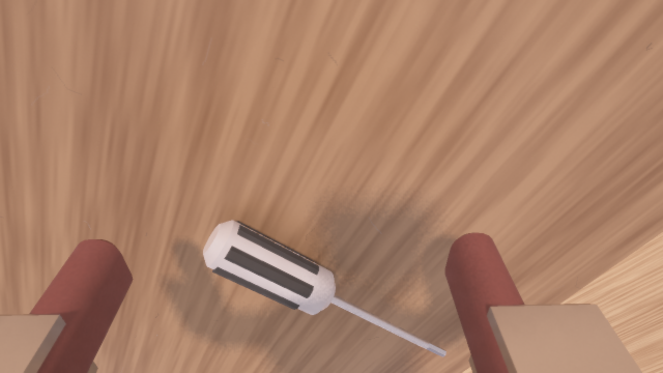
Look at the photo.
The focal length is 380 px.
1. Relative to the hand, does the surface at (227, 229) fall on the left or right?
1) right
2) left
2
2. How far should you strafe to line up with the screwdriver in millimetres?
Left by 4 mm
3. How far to the left or right of where the gripper is pointing is the surface at (223, 242)?
1) right by 22 mm
2) left by 22 mm
2
4. How far does the surface at (119, 0) sit from the gripper fingertips?
1) 155 mm
2) 71 mm
3) 336 mm
2
